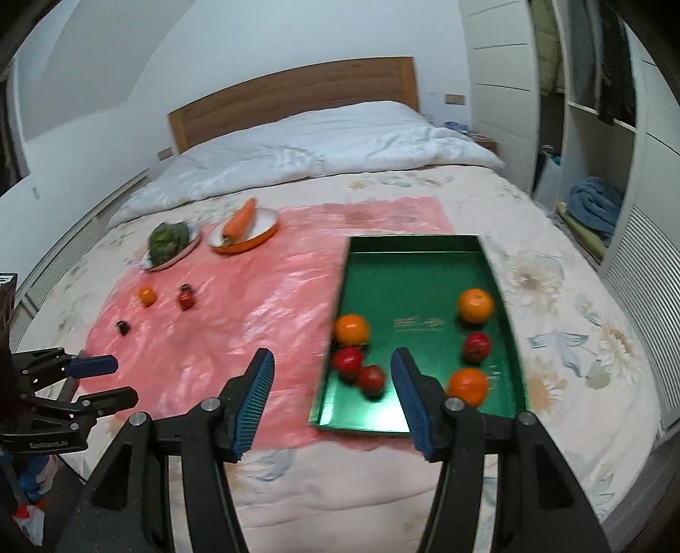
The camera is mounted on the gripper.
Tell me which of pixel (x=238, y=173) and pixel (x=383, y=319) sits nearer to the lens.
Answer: Pixel (x=383, y=319).
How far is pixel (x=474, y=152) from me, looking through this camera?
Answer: 27.1 inches, roughly.
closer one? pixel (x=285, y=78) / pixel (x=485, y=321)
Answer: Pixel (x=485, y=321).
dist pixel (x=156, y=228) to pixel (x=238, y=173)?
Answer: Around 17.6 inches.
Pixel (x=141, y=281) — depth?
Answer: I'd estimate 20.0 inches.
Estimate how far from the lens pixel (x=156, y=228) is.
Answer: 20.7 inches, roughly.
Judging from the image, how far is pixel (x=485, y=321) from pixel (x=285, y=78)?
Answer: Estimated: 72.6 inches.
